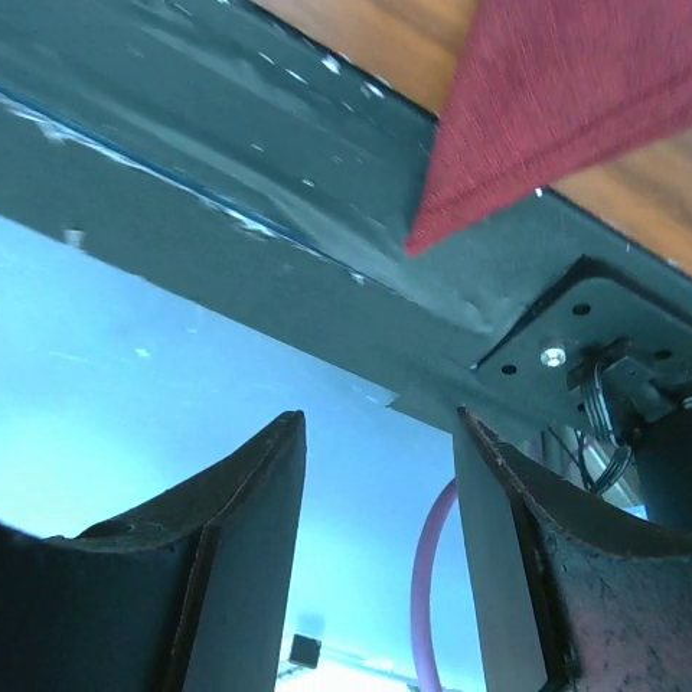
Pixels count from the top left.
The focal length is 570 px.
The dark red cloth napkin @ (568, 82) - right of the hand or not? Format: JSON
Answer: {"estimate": true}
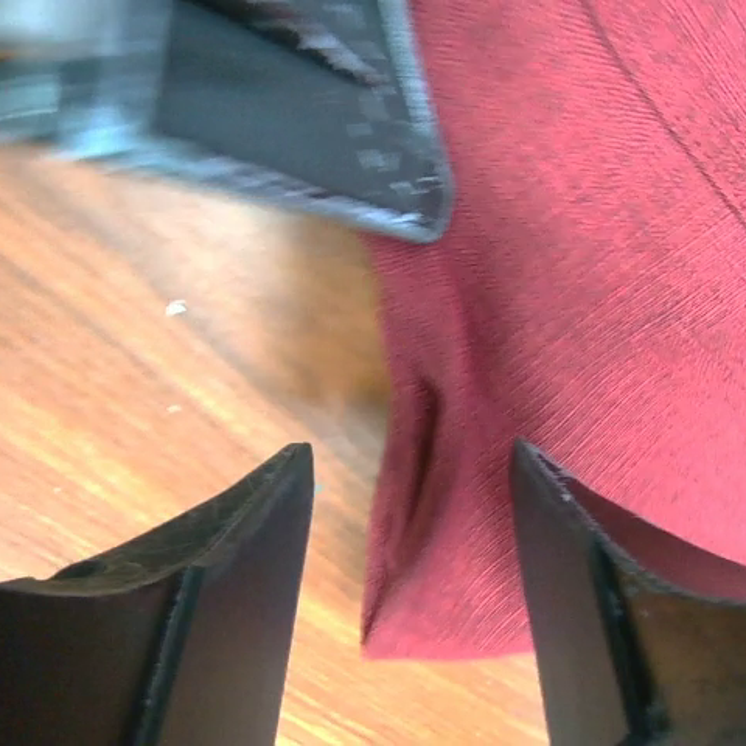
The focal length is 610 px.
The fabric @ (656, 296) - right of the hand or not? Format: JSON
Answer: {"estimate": true}
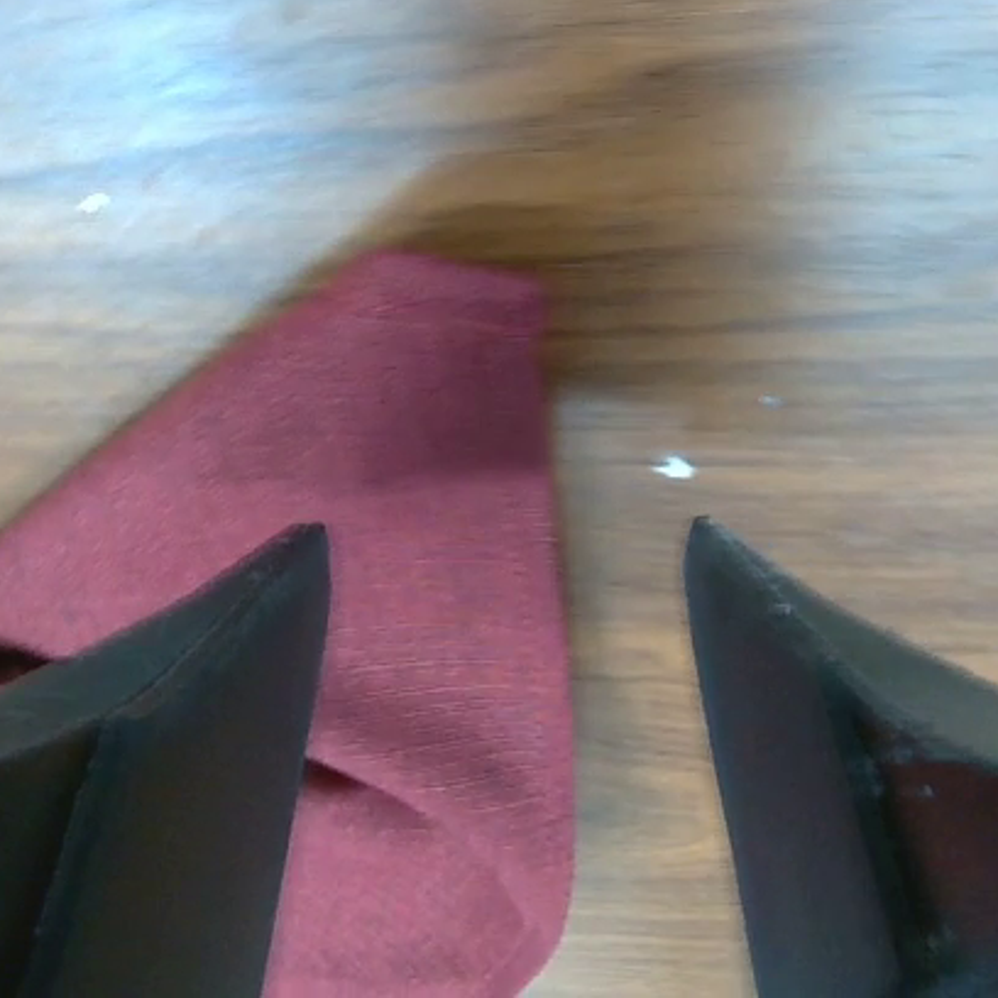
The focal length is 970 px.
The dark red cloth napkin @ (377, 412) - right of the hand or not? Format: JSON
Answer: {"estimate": false}
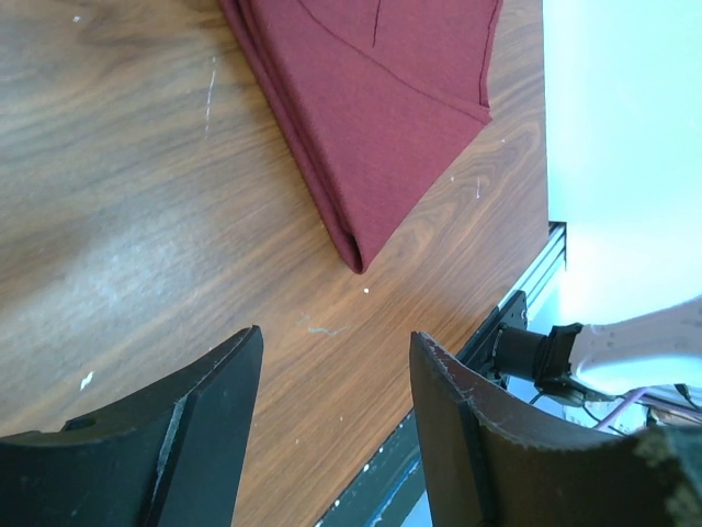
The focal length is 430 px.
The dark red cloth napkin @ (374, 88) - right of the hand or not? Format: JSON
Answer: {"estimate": true}
